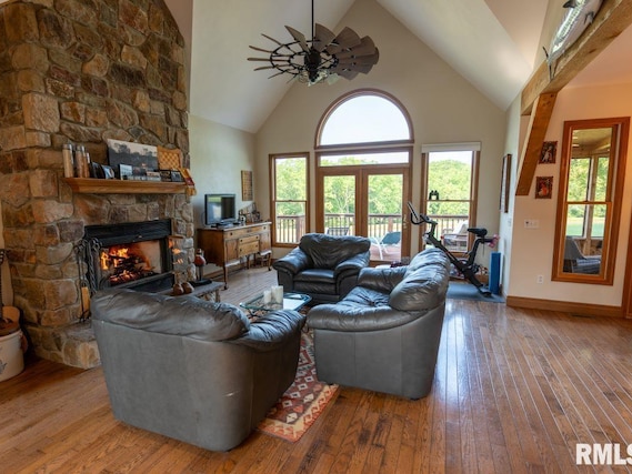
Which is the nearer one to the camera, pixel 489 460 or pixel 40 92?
pixel 489 460

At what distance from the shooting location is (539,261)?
14.6 feet

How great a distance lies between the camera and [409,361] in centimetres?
238

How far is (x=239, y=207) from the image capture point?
6984 mm

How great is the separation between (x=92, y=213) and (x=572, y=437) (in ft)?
14.1

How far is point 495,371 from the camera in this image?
291cm

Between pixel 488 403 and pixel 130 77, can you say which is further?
pixel 130 77

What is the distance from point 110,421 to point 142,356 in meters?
0.78

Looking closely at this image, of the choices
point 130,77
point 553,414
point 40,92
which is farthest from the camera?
point 130,77

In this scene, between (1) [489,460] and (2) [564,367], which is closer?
(1) [489,460]

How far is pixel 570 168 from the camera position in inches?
168

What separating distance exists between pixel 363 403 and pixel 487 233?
455 cm

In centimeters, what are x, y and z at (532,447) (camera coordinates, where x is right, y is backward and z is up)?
(129, -203, -126)

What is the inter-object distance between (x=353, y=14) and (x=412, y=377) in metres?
6.37

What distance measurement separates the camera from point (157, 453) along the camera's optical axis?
1.97 meters

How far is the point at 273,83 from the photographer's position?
650 cm

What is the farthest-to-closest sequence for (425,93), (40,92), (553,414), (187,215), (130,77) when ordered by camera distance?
(425,93)
(187,215)
(130,77)
(40,92)
(553,414)

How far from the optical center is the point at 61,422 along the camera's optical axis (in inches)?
88.8

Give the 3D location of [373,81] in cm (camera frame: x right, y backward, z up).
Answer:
(109, -636, 294)

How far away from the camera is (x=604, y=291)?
167 inches

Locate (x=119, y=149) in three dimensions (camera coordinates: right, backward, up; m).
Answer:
(-2.09, -3.54, 0.93)

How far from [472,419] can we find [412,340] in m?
0.65

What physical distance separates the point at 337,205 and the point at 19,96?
17.0 ft
